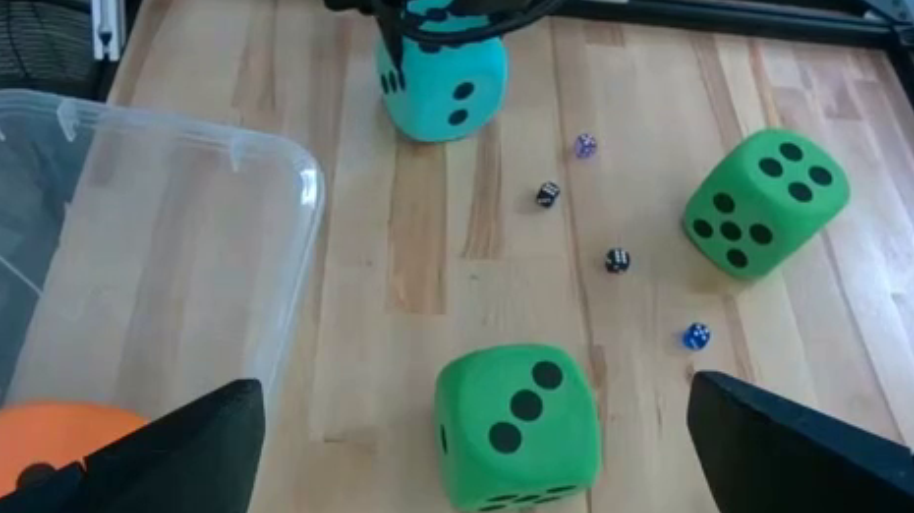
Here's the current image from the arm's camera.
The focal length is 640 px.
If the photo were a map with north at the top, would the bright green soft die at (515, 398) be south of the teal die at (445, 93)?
Yes.
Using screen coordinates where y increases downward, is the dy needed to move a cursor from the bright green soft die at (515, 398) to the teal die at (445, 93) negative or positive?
Negative.
